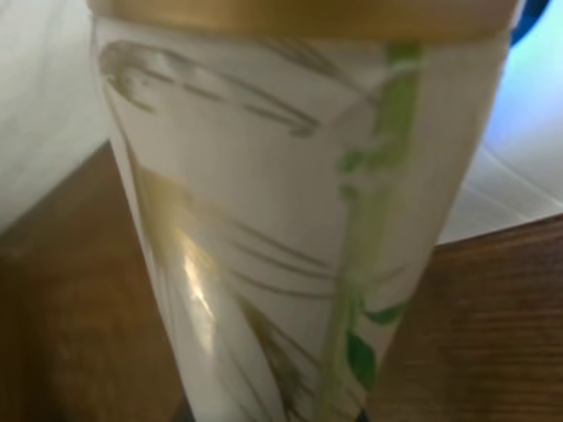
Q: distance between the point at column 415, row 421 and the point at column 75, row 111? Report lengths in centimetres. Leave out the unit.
30.3

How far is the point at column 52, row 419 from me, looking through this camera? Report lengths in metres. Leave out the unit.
0.444

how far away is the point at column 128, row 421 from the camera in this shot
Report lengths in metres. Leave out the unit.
0.328

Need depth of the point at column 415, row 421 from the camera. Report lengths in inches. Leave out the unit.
6.6

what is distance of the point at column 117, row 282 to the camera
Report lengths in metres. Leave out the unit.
0.353

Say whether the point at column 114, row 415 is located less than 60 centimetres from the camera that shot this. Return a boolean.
True

